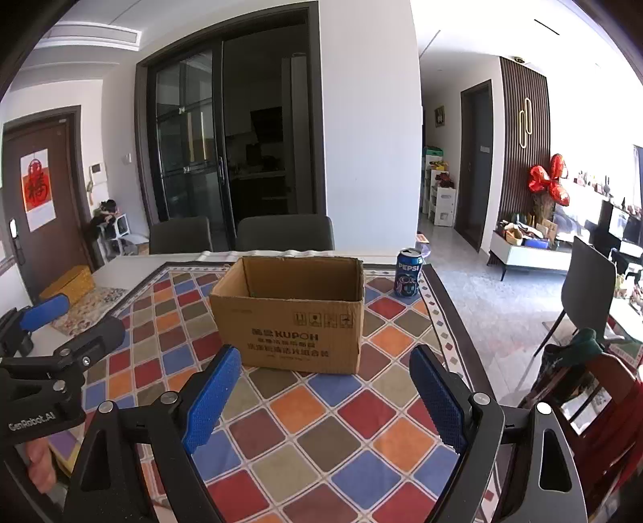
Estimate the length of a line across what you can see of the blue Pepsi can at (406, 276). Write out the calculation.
Actual span ≈ 11.7 cm
Endpoints: (404, 297), (411, 248)
Apparent span = √((411 - 404)² + (297 - 248)²) = 49 px
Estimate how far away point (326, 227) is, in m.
0.860
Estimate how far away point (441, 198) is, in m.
3.142
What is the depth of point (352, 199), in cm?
146.1
